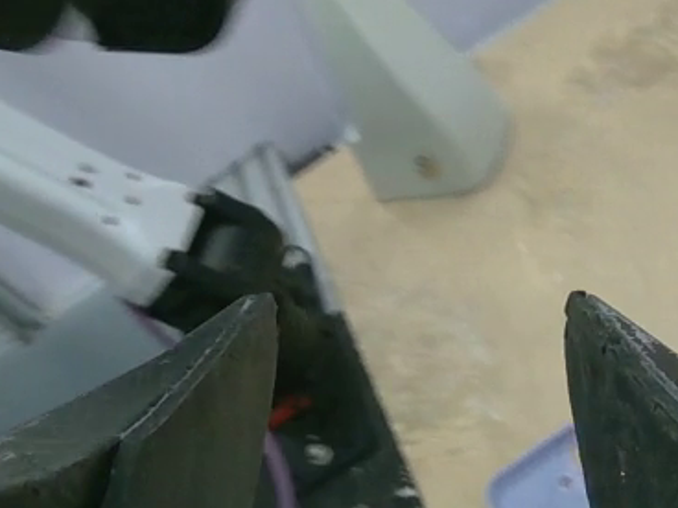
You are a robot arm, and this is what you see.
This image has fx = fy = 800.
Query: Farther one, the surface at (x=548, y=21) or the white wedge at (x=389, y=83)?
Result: The surface at (x=548, y=21)
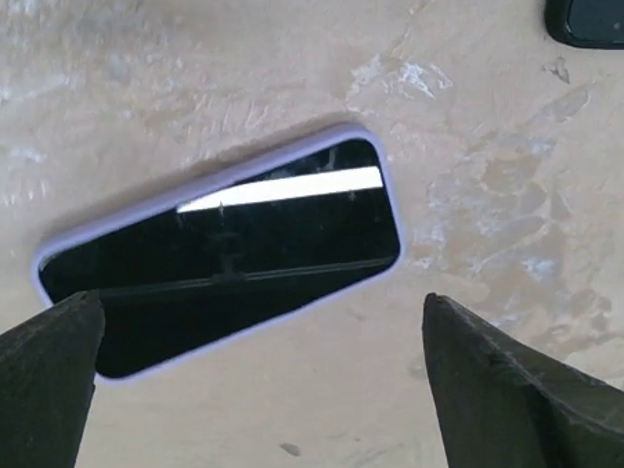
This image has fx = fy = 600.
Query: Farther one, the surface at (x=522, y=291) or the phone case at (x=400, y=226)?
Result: The surface at (x=522, y=291)
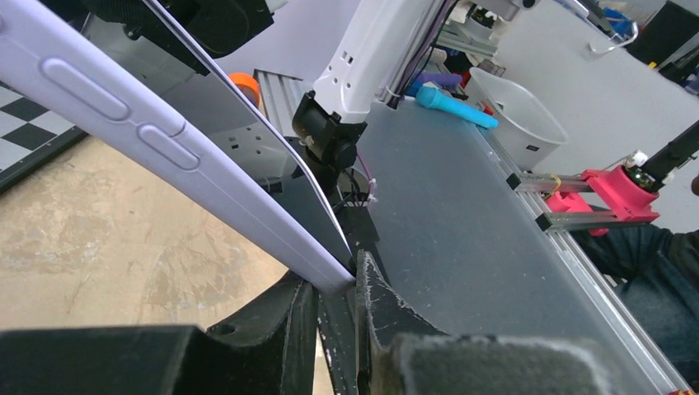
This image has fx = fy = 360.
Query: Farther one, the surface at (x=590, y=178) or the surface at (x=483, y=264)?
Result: The surface at (x=590, y=178)
